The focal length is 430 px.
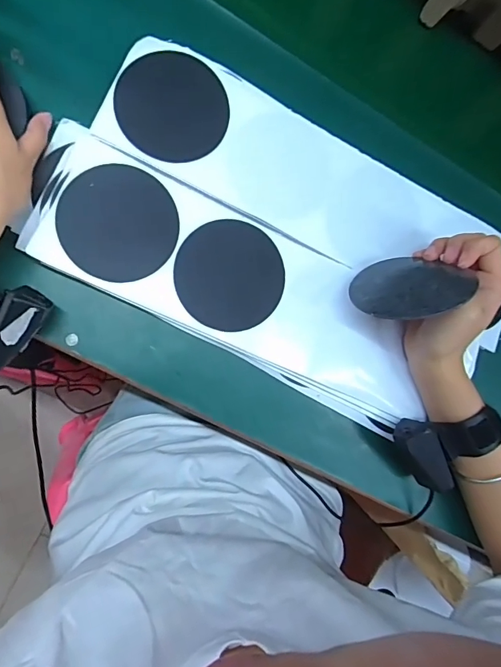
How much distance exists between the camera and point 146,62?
0.366 m

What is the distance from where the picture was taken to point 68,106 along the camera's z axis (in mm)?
376

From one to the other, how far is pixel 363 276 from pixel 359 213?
0.227 feet

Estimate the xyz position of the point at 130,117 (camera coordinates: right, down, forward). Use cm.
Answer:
(-10.0, -18.1, 36.2)

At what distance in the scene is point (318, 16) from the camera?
51.5 centimetres

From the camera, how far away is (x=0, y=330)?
32.0 centimetres

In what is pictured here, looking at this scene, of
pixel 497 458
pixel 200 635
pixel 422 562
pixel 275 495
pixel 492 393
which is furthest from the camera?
pixel 422 562

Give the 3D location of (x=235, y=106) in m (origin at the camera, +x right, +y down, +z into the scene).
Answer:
(-0.013, -0.199, 0.380)

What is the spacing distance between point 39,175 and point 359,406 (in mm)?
342

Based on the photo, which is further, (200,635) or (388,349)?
(388,349)

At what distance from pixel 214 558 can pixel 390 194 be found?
0.346m

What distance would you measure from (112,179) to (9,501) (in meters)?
0.939

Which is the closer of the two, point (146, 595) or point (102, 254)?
point (146, 595)

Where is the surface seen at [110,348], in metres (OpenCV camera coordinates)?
(-0.122, 0.013, 0.378)

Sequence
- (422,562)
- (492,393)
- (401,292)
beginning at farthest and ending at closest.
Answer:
(422,562) > (492,393) > (401,292)

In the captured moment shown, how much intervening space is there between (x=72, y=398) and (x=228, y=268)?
76.4 cm

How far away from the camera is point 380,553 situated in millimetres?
823

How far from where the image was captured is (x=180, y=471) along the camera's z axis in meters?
0.447

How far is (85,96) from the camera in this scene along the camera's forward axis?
380 millimetres

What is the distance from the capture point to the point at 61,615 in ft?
0.809

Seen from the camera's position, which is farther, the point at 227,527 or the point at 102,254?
the point at 227,527

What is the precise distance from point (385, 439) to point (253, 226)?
0.762 ft

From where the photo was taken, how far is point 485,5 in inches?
18.21
